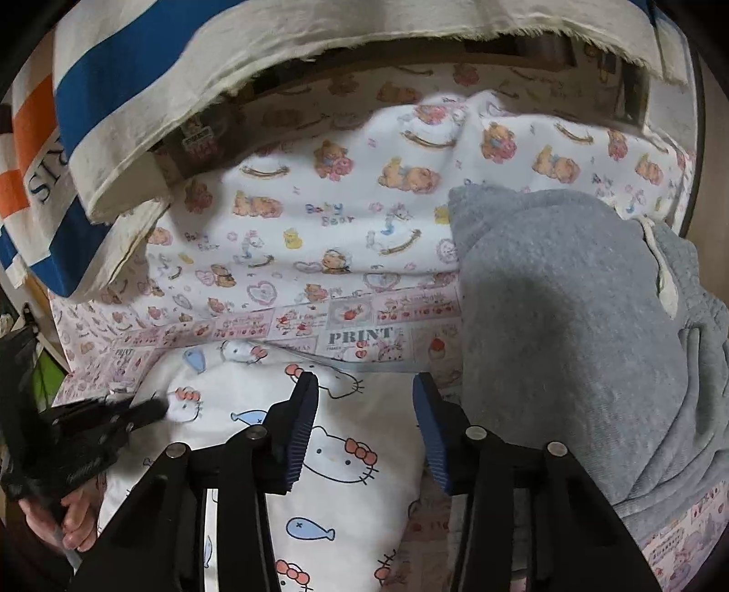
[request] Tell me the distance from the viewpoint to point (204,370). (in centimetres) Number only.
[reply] 20.9
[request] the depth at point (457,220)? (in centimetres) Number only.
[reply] 19.7
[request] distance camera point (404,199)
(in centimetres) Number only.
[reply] 21.3
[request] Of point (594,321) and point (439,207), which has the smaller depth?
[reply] point (594,321)
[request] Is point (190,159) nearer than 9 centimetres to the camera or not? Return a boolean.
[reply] False
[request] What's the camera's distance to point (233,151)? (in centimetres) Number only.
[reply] 22.9
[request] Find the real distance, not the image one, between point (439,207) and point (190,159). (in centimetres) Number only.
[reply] 24.3
